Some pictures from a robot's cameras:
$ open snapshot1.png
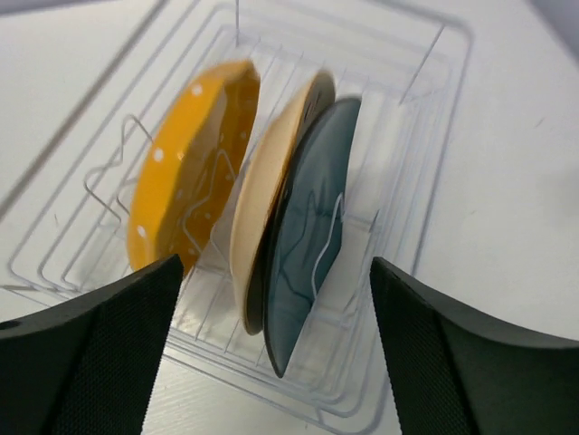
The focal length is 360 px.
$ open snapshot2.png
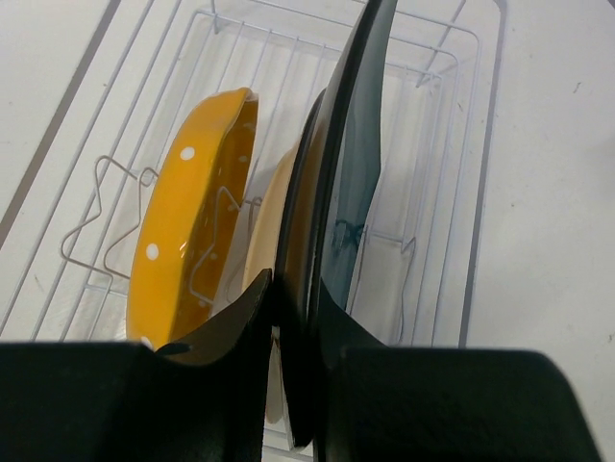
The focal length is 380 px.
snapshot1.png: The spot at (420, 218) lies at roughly 40.1cm from the camera.
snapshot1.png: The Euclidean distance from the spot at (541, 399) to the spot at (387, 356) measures 7.3cm.
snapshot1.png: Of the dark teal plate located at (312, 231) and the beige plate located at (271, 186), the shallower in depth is the beige plate.
